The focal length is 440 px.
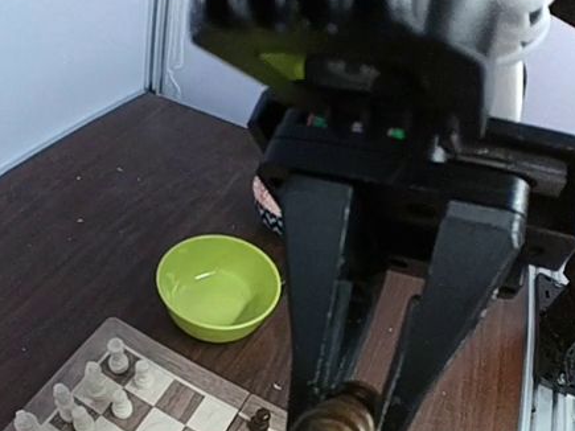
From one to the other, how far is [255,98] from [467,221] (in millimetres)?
693

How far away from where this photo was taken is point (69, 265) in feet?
1.421

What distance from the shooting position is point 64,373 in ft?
1.038

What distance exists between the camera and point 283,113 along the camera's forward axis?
13.0cm

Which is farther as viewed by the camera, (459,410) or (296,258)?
(459,410)

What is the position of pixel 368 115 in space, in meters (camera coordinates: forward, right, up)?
(0.116, 0.021, 0.027)

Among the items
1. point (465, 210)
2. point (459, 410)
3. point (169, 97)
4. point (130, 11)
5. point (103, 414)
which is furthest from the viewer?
point (169, 97)

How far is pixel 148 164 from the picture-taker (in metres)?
0.598

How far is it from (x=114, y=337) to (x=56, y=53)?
1.483 feet

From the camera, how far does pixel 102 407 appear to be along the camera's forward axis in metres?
0.302

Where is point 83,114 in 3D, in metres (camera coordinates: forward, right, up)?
(0.680, -0.338, 0.173)

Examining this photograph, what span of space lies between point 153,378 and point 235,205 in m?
0.275

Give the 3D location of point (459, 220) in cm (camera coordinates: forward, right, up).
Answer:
(9.8, 4.0, -0.1)

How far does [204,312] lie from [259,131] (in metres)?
0.315

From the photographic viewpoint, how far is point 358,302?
0.142 metres

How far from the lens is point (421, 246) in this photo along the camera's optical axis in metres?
0.142

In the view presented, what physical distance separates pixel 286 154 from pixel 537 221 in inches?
2.86

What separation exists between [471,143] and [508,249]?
0.098ft

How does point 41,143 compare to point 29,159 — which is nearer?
point 29,159

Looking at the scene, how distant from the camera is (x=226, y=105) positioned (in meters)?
0.778

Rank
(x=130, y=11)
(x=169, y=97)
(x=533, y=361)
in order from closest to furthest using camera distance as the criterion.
(x=533, y=361) → (x=130, y=11) → (x=169, y=97)

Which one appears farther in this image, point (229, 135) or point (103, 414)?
point (229, 135)

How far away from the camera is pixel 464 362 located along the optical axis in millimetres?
439
